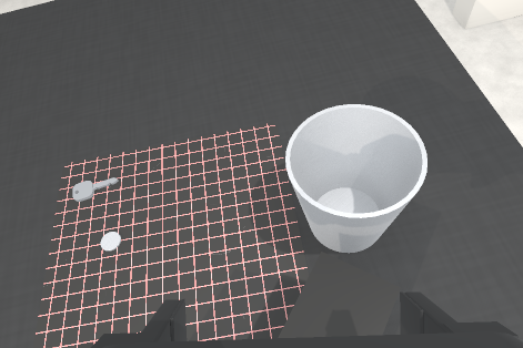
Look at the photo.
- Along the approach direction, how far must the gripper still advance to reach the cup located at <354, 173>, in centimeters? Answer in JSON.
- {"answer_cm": 16.2}
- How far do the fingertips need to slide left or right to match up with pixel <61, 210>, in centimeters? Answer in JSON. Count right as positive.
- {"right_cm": -20.7}
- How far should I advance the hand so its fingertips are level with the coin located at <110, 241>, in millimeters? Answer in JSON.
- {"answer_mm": 180}
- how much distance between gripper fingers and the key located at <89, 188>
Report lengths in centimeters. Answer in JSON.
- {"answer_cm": 28.4}
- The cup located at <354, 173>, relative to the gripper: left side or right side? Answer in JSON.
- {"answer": "right"}
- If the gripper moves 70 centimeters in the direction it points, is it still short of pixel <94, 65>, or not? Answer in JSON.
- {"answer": false}
